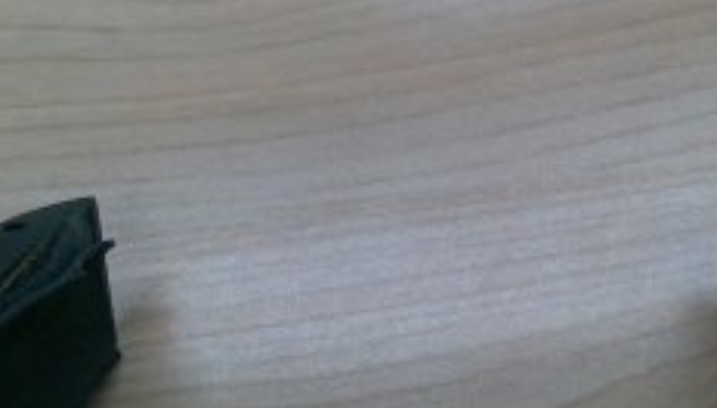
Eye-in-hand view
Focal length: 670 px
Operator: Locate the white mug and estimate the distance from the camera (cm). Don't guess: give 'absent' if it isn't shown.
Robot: absent
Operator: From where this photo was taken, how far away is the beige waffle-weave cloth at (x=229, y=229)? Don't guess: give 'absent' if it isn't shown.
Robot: absent
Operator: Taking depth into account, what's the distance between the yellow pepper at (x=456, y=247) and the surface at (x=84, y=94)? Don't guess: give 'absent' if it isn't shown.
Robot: absent
